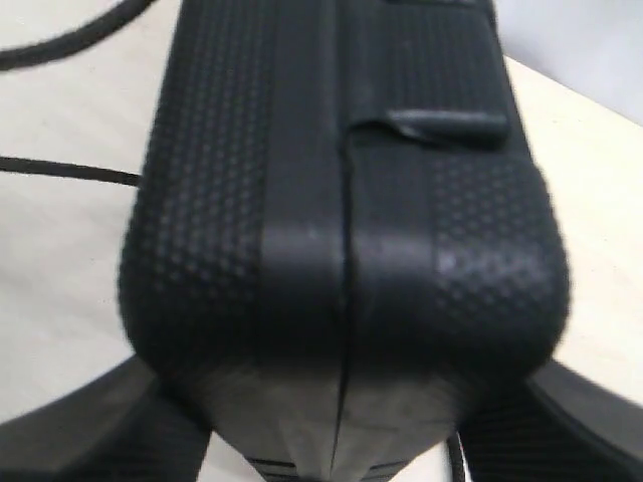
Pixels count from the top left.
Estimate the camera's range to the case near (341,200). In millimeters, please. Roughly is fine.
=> 59 millimetres
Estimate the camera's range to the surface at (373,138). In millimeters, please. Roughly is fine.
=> 64 millimetres
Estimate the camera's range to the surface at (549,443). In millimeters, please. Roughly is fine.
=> 70 millimetres
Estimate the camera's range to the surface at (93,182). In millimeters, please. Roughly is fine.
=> 310 millimetres
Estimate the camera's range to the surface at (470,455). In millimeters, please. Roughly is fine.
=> 104 millimetres
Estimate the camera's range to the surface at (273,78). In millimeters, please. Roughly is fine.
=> 66 millimetres
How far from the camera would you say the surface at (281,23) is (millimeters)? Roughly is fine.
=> 71 millimetres
